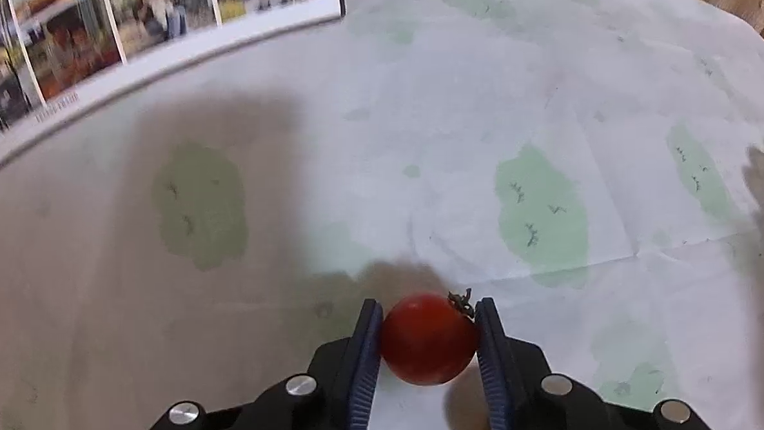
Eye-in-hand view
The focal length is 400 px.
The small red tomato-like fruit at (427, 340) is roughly 3 centimetres across.
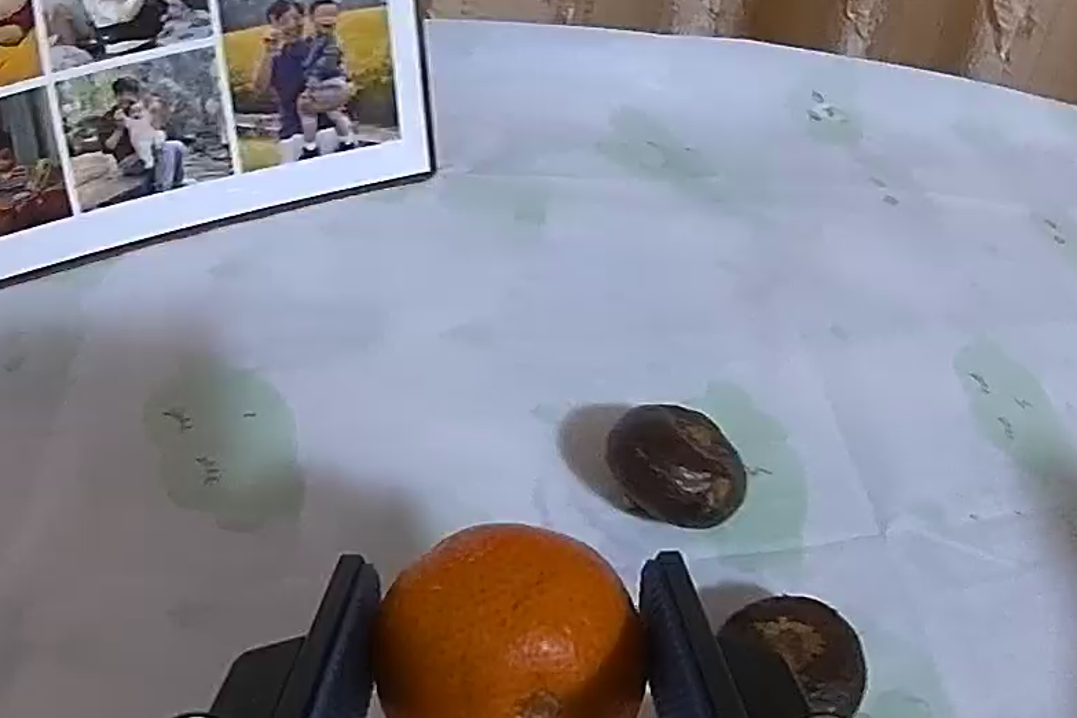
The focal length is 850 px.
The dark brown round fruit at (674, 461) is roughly 4 centimetres across.
